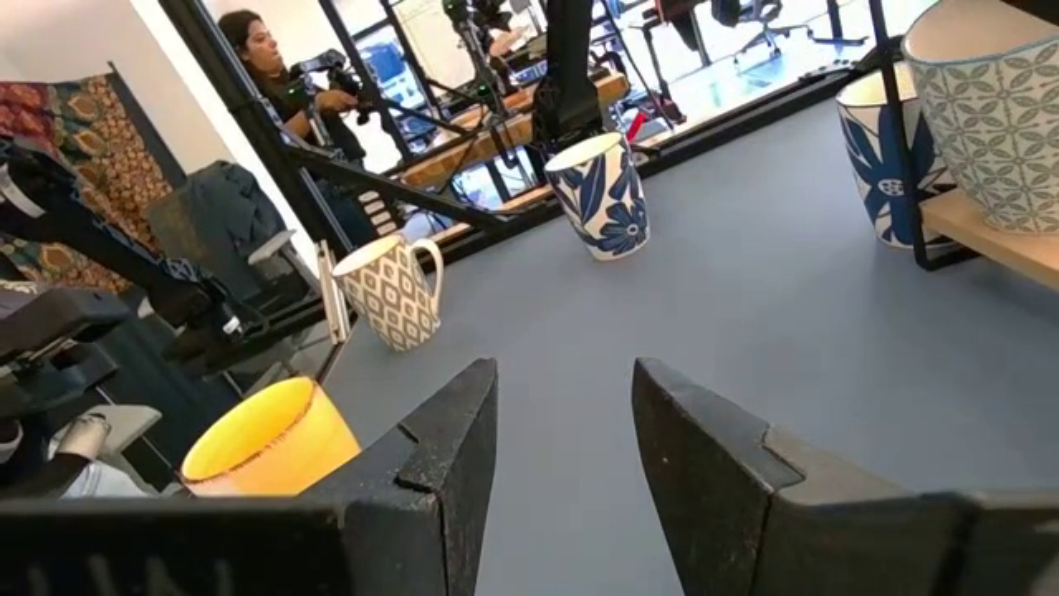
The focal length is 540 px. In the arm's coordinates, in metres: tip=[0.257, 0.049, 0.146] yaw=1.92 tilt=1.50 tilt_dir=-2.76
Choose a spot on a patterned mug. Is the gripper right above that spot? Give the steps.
Patterned mug: pixel (593, 176)
Where the gripper would land: below the picture
Gap right in the picture: about 0.030 m
Gap up in the picture: about 0.417 m
Picture right, in the arm's axes = (cos(yaw), sin(yaw)) = (cos(1.92), sin(1.92)) = (-0.342, 0.940)
Picture up, in the arm's axes = (-sin(yaw), cos(yaw)) = (-0.940, -0.342)
Move = gap right * picture right + gap up * picture up = 0.030 * (-0.342, 0.940) + 0.417 * (-0.940, -0.342) = (-0.402, -0.114) m
New position = tip + move = (0.257, 0.049) + (-0.402, -0.114) = (-0.145, -0.065) m
Length of the move = sqrt((-0.402)^2 + (-0.114)^2) = 0.418 m
Lined up (within 0.02 m)? 0.418 >= 0.02, so no
